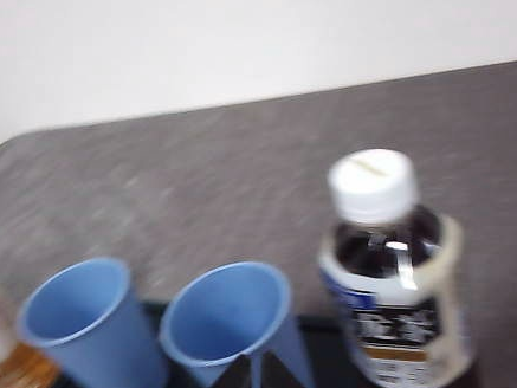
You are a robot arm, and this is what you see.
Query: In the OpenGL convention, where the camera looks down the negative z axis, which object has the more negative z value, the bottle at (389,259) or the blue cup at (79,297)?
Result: The blue cup.
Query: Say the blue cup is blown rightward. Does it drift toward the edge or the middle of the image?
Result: The middle.
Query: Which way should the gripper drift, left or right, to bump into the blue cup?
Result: Left.
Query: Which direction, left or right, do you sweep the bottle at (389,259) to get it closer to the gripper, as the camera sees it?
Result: Left.
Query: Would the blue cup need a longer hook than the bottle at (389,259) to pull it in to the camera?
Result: Yes.
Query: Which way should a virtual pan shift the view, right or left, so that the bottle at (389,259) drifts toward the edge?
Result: Left.
